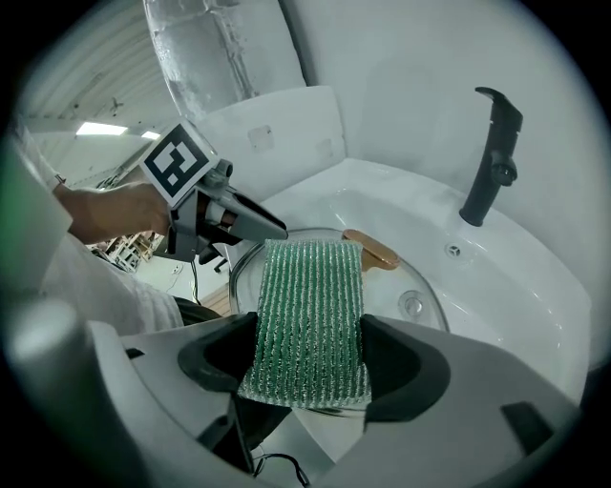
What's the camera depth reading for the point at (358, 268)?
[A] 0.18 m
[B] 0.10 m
[B]
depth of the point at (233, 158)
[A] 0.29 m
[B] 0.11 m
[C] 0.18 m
[A]
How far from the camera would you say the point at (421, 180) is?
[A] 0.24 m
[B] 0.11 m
[A]
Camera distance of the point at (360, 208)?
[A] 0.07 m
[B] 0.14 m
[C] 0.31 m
[C]
